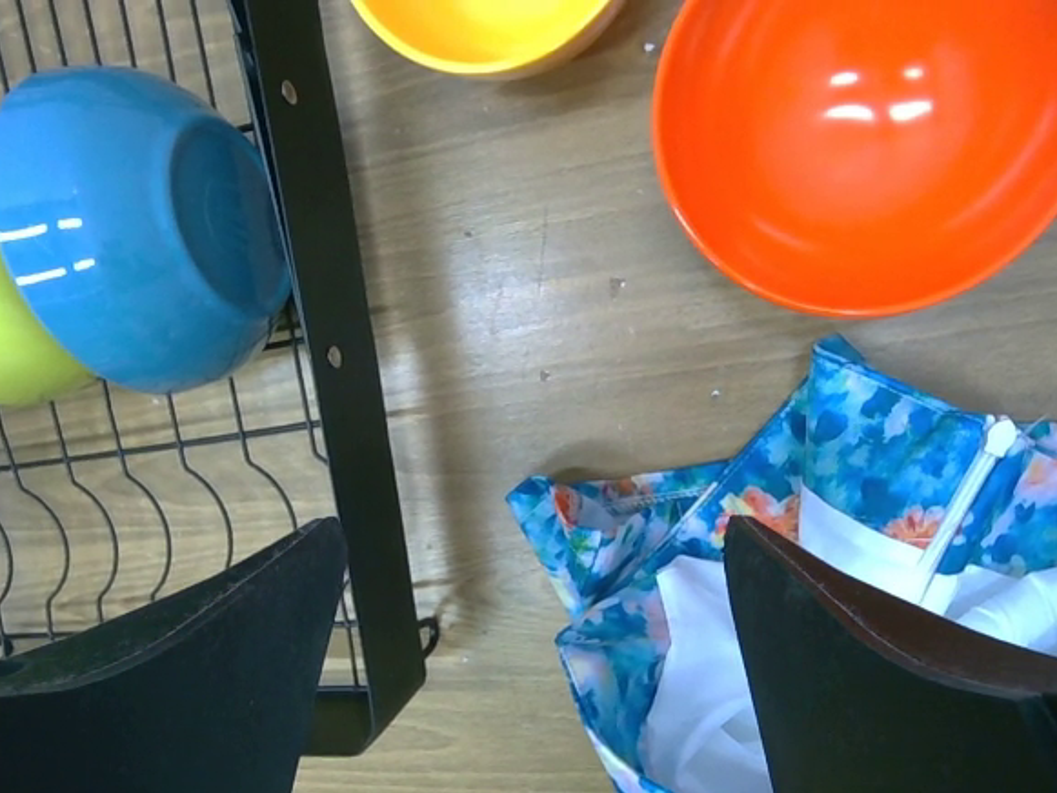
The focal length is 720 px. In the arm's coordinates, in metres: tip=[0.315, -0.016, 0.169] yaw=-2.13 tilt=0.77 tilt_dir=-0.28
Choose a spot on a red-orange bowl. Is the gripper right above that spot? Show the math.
Red-orange bowl: at (881, 148)
Spot straight below the gripper: (643, 438)
Gap right in the image ~ 0.083 m
Gap up in the image ~ 0.100 m
Image right, in the arm's axes = (cos(yaw), sin(yaw)) = (cos(-2.13), sin(-2.13)) = (-0.531, -0.848)
Image up, in the arm's axes = (-sin(yaw), cos(yaw)) = (0.848, -0.531)
Move = gap right * image right + gap up * image up = 0.083 * (-0.531, -0.848) + 0.100 * (0.848, -0.531) = (0.041, -0.123) m
New position = tip + move = (0.315, -0.016) + (0.041, -0.123) = (0.356, -0.139) m
Length of the move = sqrt(0.041**2 + (-0.123)**2) = 0.130 m
Lined up (within 0.02 m)? 0.130 >= 0.02, so no
